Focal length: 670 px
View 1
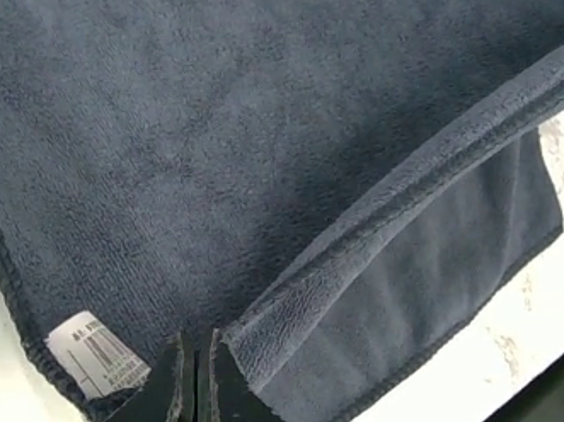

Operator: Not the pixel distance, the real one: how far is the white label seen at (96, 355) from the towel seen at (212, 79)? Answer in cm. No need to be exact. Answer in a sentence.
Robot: Measured in 3D, the distance from the white label seen at (96, 355) to the towel seen at (212, 79) is 11 centimeters.
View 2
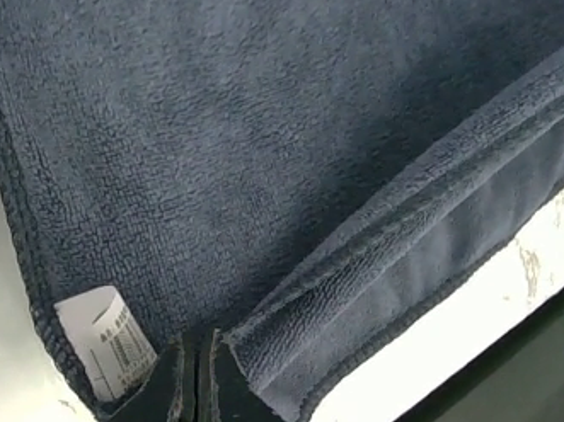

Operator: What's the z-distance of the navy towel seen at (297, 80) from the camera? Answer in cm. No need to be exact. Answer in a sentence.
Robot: Seen from the camera, the navy towel seen at (297, 80) lies at a depth of 20 centimeters.
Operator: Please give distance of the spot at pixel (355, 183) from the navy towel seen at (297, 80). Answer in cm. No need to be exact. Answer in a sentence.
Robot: The navy towel seen at (297, 80) lies at a distance from the spot at pixel (355, 183) of about 4 centimeters.
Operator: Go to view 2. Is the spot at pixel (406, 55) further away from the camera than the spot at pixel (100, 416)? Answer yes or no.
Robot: Yes.
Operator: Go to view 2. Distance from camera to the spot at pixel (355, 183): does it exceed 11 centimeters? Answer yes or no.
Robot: Yes.
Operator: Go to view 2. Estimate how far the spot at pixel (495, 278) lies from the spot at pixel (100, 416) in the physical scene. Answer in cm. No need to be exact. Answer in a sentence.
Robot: Taking depth into account, the spot at pixel (100, 416) and the spot at pixel (495, 278) are 20 centimeters apart.
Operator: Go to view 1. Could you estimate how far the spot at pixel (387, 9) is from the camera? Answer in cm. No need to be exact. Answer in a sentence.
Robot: From the lens, the spot at pixel (387, 9) is about 29 centimeters away.
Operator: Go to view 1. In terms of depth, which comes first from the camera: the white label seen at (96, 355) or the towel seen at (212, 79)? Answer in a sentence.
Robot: Of the towel seen at (212, 79) and the white label seen at (96, 355), the one nearer the lens is the white label.
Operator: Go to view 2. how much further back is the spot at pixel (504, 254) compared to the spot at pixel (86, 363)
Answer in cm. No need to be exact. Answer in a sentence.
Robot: With the spot at pixel (86, 363) set to zero depth, the spot at pixel (504, 254) sits at 16 centimeters.
